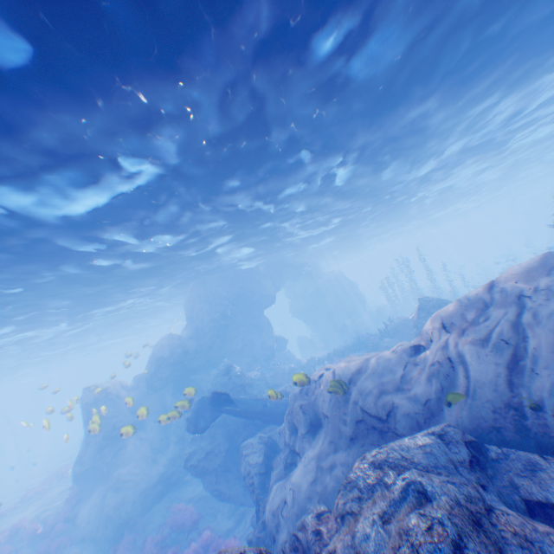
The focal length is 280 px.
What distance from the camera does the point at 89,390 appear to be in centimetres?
2075

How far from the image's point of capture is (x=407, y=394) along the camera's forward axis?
7.21 metres

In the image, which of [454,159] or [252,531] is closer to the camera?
[252,531]

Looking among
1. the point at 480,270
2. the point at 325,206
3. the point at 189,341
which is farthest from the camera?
the point at 480,270

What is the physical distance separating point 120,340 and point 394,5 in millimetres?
55023

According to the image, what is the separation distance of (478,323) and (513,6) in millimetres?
9626

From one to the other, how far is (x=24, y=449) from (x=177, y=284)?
6251 centimetres

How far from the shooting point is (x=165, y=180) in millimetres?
10219

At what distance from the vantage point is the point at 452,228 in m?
79.7

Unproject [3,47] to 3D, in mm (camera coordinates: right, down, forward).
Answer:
(-4856, -4074, 4910)

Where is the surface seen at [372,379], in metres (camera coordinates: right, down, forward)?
(2.85, 3.05, 8.24)

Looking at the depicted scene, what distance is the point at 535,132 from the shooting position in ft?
68.4

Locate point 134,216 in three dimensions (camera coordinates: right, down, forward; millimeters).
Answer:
(-6076, -2567, 11820)

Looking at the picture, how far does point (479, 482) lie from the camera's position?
439 cm

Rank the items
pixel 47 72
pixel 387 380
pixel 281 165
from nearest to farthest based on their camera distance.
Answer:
pixel 47 72 → pixel 387 380 → pixel 281 165

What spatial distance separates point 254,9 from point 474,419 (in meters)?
9.77

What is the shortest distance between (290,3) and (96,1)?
3.77m

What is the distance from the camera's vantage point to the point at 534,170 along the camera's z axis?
37.0m

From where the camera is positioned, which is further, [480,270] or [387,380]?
[480,270]

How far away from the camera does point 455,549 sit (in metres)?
2.86

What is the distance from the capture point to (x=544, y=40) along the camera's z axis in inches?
412

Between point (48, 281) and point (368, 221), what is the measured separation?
26985 mm

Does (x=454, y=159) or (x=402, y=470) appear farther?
(x=454, y=159)
